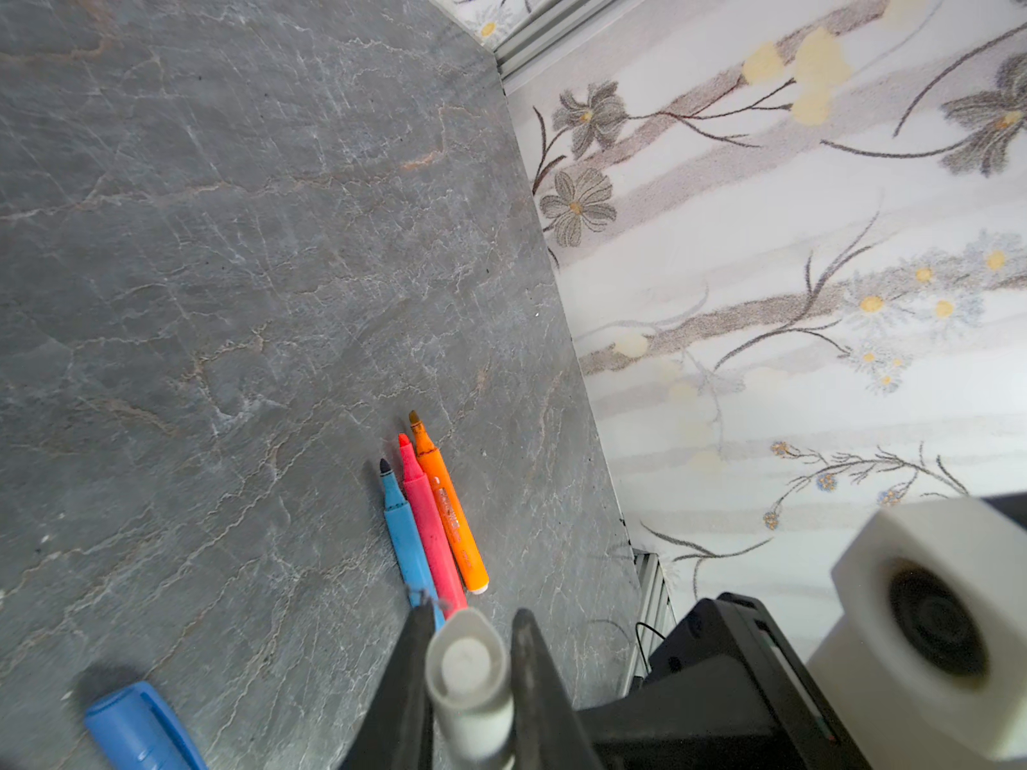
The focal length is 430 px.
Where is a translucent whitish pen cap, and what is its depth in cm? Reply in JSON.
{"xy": [466, 656], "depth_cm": 7.4}
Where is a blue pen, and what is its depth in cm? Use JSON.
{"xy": [405, 538], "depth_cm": 23.2}
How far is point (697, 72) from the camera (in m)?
0.514
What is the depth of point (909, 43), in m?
0.426
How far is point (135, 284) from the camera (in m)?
0.165
